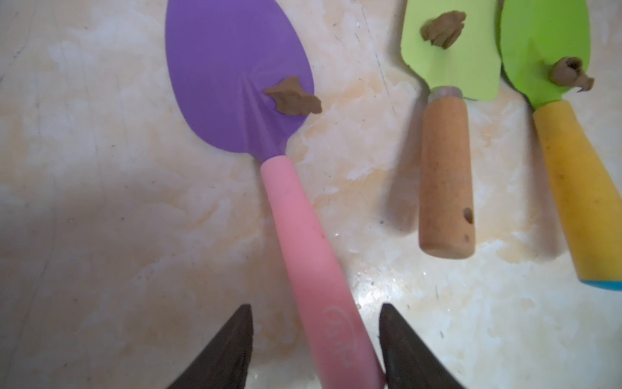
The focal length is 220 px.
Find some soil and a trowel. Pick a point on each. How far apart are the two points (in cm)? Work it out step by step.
Soil: at (292, 100), depth ≈ 11.7 cm
Trowel: at (280, 175), depth ≈ 10.7 cm
Gap in the image plane ≈ 3.9 cm
Depth gap = 11.7 - 10.7 = 1.0 cm
Distance = √(gap in the image plane² + depth gap²) = √(3.9² + 1.0²) = 4.0 cm
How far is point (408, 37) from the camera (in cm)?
13.6
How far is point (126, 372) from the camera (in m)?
0.103
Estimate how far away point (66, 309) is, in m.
0.103
